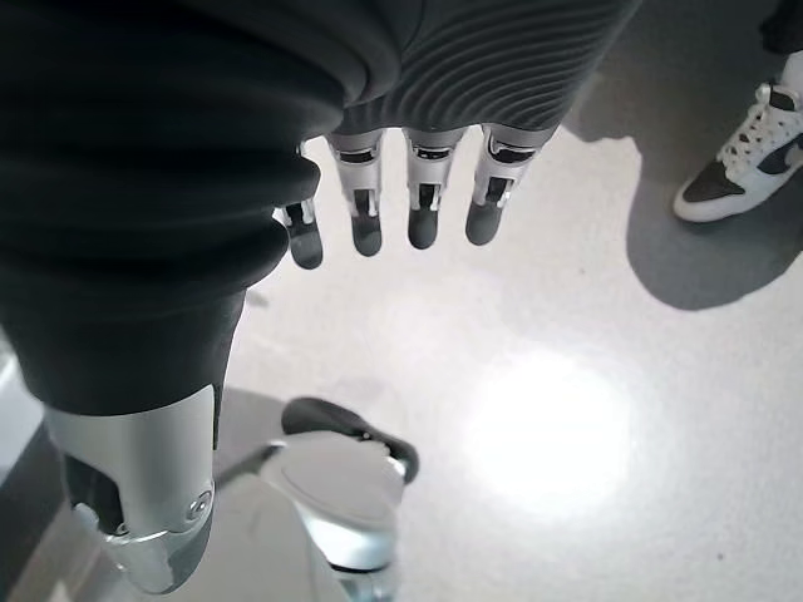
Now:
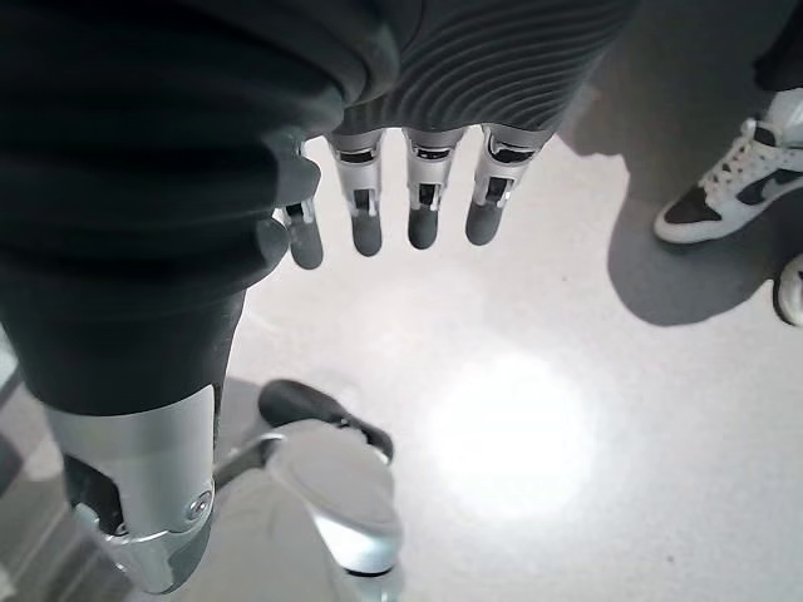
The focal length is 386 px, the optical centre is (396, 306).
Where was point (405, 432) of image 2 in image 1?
[429, 441]
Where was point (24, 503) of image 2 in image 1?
[67, 535]
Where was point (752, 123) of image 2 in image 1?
[766, 88]
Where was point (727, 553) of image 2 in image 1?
[781, 546]
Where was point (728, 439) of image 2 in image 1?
[773, 425]
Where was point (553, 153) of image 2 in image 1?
[561, 141]
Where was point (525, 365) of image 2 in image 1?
[547, 363]
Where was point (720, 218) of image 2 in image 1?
[744, 192]
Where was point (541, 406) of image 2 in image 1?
[568, 405]
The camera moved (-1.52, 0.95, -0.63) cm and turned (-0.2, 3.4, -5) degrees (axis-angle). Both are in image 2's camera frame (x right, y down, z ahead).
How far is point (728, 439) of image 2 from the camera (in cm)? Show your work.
Match in image 1: (773, 425)
Lens distortion: small
Without the rotation = (773, 425) rotated by (0.2, -3.4, 5) degrees = (719, 447)
Disparity in x = 719 - 728 = -9 px, too small to triangulate
Depth by eye ≈ 57.4 cm
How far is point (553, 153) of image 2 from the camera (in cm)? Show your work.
Match in image 1: (561, 141)
Lens distortion: small
Without the rotation = (561, 141) rotated by (0.2, -3.4, 5) degrees = (548, 157)
Disparity in x = 548 - 553 = -5 px, too small to triangulate
Depth by eye ≈ 63.4 cm
